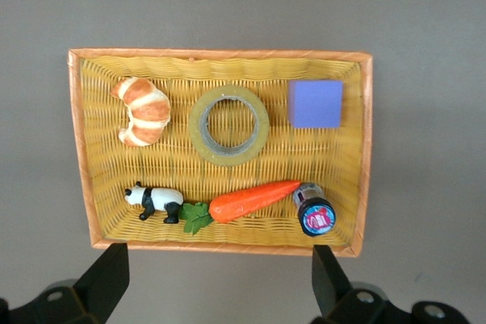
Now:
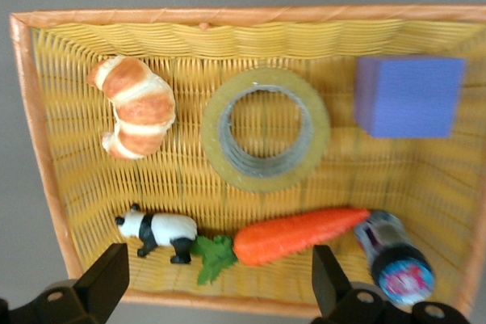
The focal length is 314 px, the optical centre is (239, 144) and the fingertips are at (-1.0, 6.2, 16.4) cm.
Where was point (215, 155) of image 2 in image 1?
[197, 140]
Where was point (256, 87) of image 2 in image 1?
[223, 97]
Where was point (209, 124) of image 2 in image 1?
[194, 120]
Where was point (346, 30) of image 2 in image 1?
[277, 63]
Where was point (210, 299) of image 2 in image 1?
[192, 244]
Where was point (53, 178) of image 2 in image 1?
[85, 158]
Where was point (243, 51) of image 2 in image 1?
[216, 75]
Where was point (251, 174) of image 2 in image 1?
[221, 153]
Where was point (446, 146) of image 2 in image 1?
[343, 136]
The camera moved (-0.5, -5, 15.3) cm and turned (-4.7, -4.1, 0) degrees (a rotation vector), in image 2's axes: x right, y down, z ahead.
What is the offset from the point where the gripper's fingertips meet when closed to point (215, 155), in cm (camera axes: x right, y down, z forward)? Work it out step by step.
Same point in image 1: (197, 140)
Lens distortion: small
With the camera's turn undone = (197, 140) rotated by (4.7, 4.1, 0) degrees = (220, 114)
Parallax in y = 114 - 155 = -41 px
Pixels from centre = 114 - 144 = -30 px
Depth = (focal length * move down - pixels from centre * move ahead) / parallax = (314 * (-5) - (-30) * 15.3) / (-41) = (-1570 - (-459)) / (-41) = -1111 / (-41) = 27.1 cm
Right of the camera = (x - centre x) * depth / focal length = (215 - 239) * 27.1 / 314 = -2.1 cm
Down from the camera = (y - centre y) * depth / focal length = (155 - 144) * 27.1 / 314 = 0.9 cm
From the fingertips = (right, down, depth) - fingertips = (-2.1, 0.9, 27.1) - (-1.0, 6.2, 16.4) = (-1.1, -5.3, 10.7) cm
Would the fingertips close on that exact spot? no
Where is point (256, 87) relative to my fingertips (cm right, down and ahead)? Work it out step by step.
Same point in image 1: (223, 97)
Lens distortion: small
With the camera's turn undone = (223, 97) rotated by (4.7, 4.1, 0) degrees = (245, 70)
Parallax in y = 70 - 87 = -17 px
Pixels from centre = 70 - 144 = -74 px
Depth = (focal length * move down - pixels from centre * move ahead) / parallax = (314 * (-5) - (-74) * 15.3) / (-17) = (-1570 - (-1132.2)) / (-17) = -437.8 / (-17) = 25.8 cm
Right of the camera = (x - centre x) * depth / focal length = (256 - 239) * 25.8 / 314 = 1.4 cm
Down from the camera = (y - centre y) * depth / focal length = (87 - 144) * 25.8 / 314 = -4.7 cm
From the fingertips = (right, down, depth) - fingertips = (1.4, -4.7, 25.8) - (-1.0, 6.2, 16.4) = (2.4, -10.9, 9.4) cm
Would the fingertips close on that exact spot? no
